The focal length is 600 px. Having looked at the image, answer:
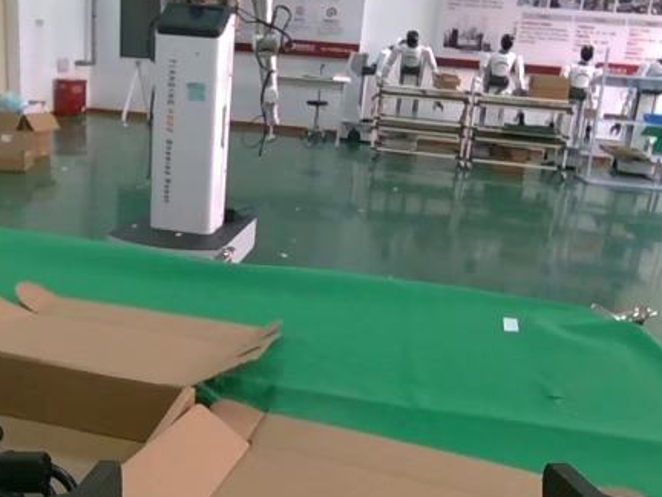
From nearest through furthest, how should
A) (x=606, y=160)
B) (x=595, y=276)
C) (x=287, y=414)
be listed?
(x=287, y=414) < (x=595, y=276) < (x=606, y=160)

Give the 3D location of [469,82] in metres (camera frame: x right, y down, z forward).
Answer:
(1.449, -1.751, 6.368)

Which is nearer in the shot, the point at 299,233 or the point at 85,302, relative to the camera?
the point at 85,302

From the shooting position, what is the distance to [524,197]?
5.059 meters

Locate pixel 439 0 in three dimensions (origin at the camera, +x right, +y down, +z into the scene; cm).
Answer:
(113.1, -260.6, 630.8)

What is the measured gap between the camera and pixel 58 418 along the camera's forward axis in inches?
17.87

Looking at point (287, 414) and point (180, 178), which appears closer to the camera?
point (287, 414)

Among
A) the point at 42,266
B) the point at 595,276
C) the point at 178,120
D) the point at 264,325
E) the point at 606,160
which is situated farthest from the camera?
the point at 606,160

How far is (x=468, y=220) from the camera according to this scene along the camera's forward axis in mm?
4297

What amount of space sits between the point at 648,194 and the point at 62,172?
5030 millimetres

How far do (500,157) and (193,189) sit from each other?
4.226 m

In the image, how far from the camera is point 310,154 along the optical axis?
6.040 metres

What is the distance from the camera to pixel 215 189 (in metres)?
2.622

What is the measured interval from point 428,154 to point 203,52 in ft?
13.240

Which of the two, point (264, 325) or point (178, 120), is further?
point (178, 120)

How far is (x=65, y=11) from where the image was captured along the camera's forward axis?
653.7cm

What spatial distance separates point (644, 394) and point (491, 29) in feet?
20.809

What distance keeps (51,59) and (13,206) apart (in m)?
3.509

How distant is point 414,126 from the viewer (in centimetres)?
616.6

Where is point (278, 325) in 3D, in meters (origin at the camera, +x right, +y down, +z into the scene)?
(-0.054, 0.078, 0.612)

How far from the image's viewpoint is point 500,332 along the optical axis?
2.269ft

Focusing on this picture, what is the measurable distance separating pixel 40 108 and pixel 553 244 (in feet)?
15.372

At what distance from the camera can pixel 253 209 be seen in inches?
161.59
